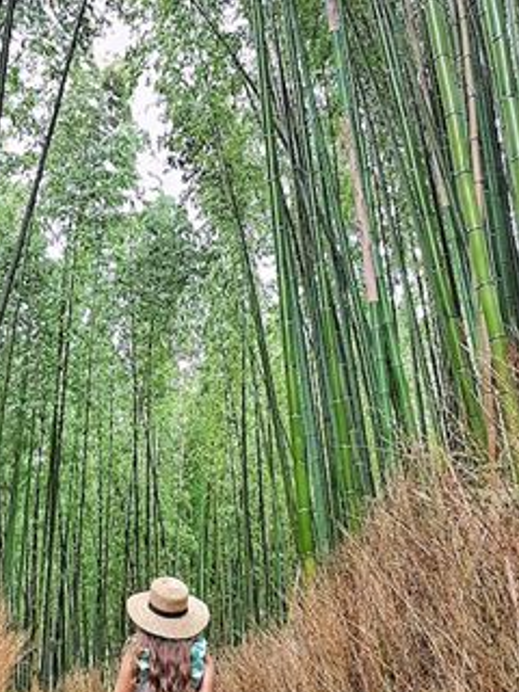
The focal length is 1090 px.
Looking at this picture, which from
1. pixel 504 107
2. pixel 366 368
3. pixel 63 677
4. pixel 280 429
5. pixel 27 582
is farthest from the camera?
pixel 27 582

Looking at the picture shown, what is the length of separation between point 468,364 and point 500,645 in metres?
0.98

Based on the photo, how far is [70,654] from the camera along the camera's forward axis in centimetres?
775

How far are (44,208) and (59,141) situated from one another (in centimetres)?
51

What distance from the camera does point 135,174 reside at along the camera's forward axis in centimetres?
837

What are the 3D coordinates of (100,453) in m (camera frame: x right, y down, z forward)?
(-1.26, 0.85, 8.57)

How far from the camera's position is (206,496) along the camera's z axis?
28.5ft

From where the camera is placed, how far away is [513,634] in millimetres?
1866

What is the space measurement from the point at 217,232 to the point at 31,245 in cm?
143

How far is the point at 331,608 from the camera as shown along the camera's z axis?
3.04 metres

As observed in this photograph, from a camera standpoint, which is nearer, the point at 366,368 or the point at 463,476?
the point at 463,476

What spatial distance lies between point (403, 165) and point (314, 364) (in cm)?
107

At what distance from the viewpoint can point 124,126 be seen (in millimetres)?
8483

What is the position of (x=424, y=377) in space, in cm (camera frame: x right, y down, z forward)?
(54, 10, 360)

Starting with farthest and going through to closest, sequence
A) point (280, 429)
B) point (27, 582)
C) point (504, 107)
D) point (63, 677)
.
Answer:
point (27, 582)
point (63, 677)
point (280, 429)
point (504, 107)

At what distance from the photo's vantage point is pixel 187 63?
7.01m

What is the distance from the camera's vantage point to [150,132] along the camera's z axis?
871cm

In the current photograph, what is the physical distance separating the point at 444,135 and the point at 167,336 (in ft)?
19.9

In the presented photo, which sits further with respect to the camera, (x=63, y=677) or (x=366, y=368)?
(x=63, y=677)

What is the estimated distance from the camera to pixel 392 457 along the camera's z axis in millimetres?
3016

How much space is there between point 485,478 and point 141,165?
729 cm

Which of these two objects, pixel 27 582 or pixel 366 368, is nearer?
pixel 366 368

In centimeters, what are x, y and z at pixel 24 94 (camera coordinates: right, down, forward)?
(-151, -161, 698)
